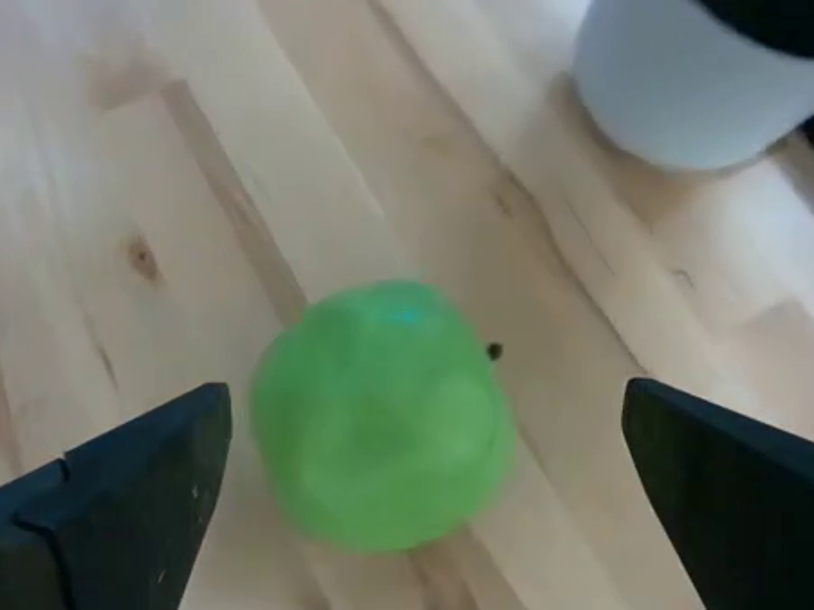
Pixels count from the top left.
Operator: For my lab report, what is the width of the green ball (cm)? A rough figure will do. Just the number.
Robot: 7
